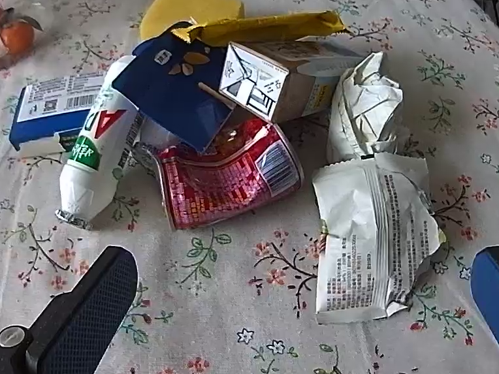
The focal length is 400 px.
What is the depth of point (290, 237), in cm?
25.1
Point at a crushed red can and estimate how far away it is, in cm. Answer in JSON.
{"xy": [226, 178], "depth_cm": 21.4}
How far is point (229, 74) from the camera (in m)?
0.227
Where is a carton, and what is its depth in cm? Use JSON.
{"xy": [283, 81], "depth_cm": 21.1}
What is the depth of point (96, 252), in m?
0.227
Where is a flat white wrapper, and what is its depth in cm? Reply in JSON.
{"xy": [375, 237], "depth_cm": 19.9}
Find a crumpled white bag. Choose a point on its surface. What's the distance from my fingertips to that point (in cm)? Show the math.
Where the fingertips would meet: pixel (306, 239), depth ≈ 13.1 cm
Crumpled white bag: pixel (366, 106), depth ≈ 24.0 cm
Forward = object depth − fingertip depth = 24.0 − 13.1 = 10.9 cm
Right of the fingertips ≈ 3.6 cm
Down from the fingertips ≈ -5.3 cm
Distance = √(forward² + right² + down²) = √(10.9² + 3.6² + (-5.3)²) = 12.6 cm
